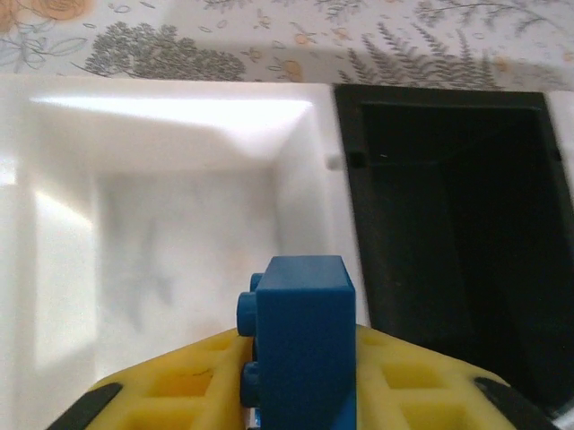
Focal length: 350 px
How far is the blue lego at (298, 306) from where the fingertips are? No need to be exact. 3 cm
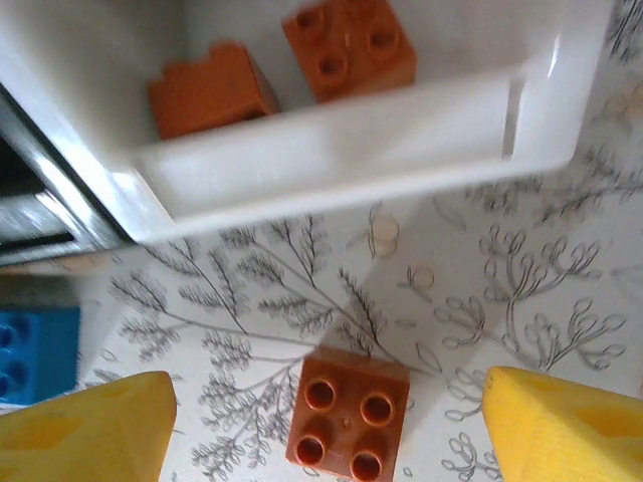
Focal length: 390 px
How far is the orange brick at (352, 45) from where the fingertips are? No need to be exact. 10 cm
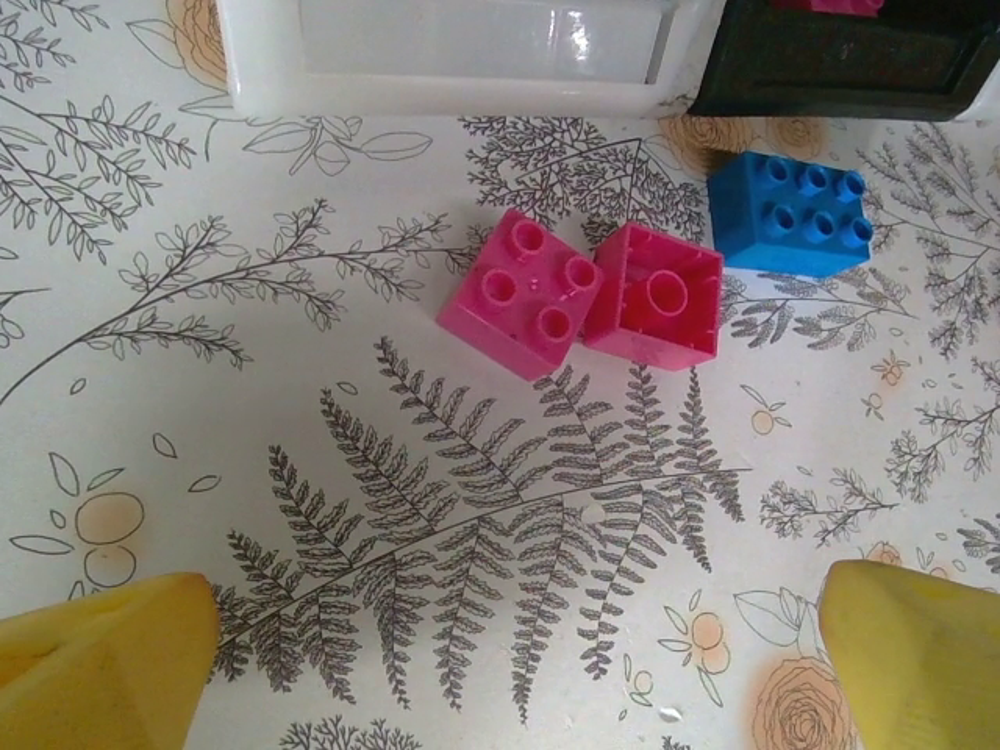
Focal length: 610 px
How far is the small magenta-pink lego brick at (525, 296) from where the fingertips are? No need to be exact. 8 cm
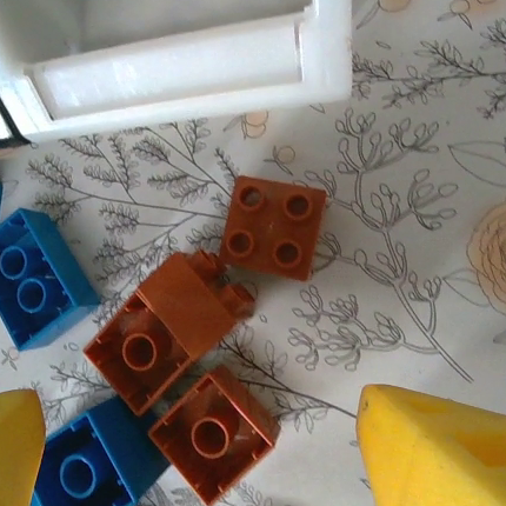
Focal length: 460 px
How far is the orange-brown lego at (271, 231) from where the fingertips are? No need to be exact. 8 cm
